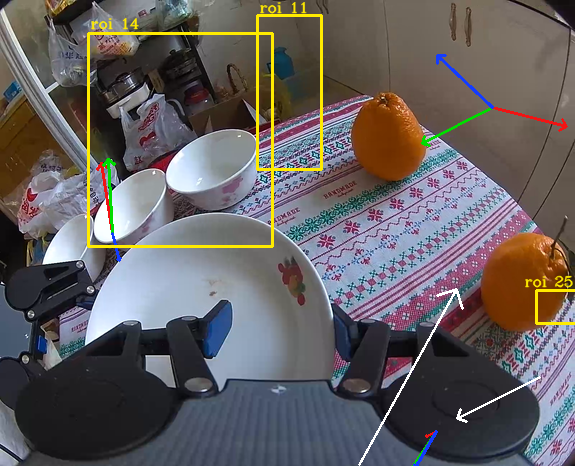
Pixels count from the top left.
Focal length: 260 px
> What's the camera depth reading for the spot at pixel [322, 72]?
143.3 centimeters
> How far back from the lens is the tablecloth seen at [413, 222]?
23.7 centimeters
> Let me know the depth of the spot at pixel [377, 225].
24.4 centimeters
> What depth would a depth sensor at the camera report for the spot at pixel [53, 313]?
15.7 centimeters
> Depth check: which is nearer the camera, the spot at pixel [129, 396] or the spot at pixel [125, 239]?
The spot at pixel [129, 396]
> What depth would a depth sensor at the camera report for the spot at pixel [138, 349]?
7.1 centimeters
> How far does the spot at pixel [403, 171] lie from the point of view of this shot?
24.4 centimeters
